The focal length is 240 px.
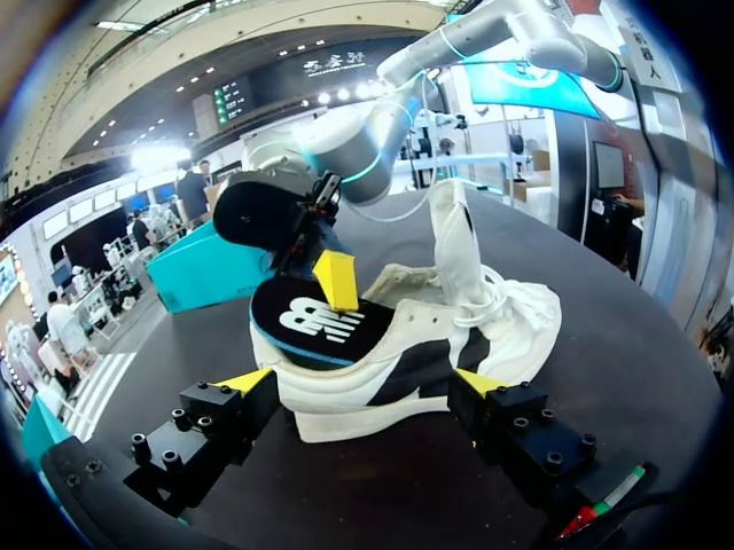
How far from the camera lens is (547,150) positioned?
2.092 meters

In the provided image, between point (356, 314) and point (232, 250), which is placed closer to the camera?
point (356, 314)

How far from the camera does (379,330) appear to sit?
161 millimetres

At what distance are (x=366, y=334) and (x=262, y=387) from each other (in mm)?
80

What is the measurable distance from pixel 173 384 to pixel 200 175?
10.840ft

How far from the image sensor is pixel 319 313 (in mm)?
155

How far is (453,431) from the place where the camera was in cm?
16.1

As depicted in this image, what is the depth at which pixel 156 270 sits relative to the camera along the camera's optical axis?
392mm

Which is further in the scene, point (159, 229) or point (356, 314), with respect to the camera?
point (159, 229)

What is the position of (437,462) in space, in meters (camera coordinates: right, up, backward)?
(0.056, -0.139, -0.141)

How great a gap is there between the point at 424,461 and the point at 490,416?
0.121 m

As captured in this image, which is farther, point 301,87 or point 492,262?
point 301,87

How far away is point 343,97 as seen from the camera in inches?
186.95

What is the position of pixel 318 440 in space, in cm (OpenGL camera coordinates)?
(-4.0, -13.9, -17.5)

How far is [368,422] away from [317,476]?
66mm

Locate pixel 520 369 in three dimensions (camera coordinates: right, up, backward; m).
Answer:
(0.113, -0.065, -0.142)

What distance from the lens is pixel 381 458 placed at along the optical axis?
0.155 metres

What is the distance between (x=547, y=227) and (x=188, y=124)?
25.396 feet

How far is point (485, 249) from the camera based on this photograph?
1.355ft

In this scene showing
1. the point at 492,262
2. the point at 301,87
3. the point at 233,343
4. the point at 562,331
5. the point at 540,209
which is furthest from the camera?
the point at 301,87

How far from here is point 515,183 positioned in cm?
168.6

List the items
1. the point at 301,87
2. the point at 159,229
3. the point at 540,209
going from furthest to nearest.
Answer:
the point at 301,87, the point at 159,229, the point at 540,209

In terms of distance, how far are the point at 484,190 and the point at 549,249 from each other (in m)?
4.152
